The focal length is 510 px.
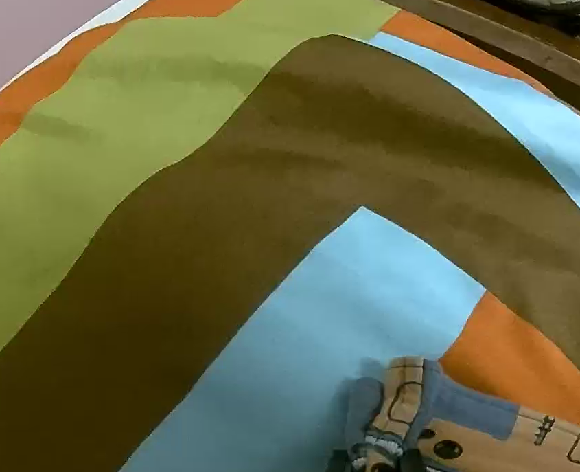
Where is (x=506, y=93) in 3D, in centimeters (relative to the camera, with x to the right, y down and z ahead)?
(9.8, -7.1, 22.0)

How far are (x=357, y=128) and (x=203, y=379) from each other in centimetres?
12.1

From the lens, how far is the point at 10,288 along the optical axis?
178 mm

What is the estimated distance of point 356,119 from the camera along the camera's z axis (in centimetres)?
21.5

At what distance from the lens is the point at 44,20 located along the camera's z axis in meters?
0.28

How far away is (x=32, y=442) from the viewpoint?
0.483 ft

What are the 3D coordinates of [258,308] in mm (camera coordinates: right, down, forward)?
(-11, 25, 177)

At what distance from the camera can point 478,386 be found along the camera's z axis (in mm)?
169

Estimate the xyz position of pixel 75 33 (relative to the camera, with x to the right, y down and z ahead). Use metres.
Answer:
(-0.150, -0.144, 0.311)

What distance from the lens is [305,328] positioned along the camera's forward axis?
0.17m

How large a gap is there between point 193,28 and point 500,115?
5.89 inches

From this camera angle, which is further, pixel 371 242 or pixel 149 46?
pixel 149 46

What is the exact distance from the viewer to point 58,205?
19.5 centimetres

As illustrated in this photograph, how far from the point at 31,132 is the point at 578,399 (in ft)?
0.86

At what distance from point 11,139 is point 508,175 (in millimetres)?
228

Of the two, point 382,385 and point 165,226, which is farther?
point 165,226

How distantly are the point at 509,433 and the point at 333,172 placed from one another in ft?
0.40

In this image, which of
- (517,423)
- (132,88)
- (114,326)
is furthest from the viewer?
(132,88)

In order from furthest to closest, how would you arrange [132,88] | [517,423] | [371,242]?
[132,88] > [371,242] > [517,423]

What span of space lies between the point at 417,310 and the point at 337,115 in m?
0.09

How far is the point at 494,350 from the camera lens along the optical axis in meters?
0.18

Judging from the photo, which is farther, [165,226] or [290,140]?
[290,140]

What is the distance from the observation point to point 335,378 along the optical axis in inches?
6.54
